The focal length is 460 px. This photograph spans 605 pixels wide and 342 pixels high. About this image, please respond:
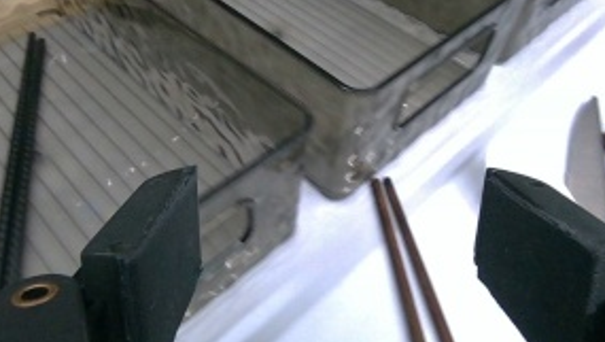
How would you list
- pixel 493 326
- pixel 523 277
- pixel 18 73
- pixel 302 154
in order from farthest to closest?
pixel 18 73, pixel 493 326, pixel 302 154, pixel 523 277

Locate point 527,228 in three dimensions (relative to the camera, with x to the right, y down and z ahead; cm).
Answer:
(4.0, 1.0, 8.2)

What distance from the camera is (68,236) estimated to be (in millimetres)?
219

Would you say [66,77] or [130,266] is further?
[66,77]

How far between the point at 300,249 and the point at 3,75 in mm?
218

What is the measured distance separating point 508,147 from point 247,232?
17.3 centimetres

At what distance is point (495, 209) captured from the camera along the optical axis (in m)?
0.091

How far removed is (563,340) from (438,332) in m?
0.136

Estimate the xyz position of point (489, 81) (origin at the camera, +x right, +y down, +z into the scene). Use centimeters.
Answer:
(12.6, -6.0, 31.1)

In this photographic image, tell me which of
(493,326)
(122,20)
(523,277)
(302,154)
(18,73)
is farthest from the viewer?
(18,73)

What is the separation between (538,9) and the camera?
0.980 ft

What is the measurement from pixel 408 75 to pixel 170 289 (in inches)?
5.76

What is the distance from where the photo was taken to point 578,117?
288 mm

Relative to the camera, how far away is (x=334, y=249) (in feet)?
0.738

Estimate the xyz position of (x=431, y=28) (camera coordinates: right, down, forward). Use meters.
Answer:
(0.093, -0.103, 0.333)

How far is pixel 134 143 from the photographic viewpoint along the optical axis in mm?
257

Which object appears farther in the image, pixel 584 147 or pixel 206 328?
pixel 584 147

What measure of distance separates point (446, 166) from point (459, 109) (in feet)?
0.167

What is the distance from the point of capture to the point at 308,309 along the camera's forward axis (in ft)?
0.676

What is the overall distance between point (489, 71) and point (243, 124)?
17.0cm

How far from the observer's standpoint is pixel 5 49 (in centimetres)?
29.8

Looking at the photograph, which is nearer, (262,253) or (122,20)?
(262,253)

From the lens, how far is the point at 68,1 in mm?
301
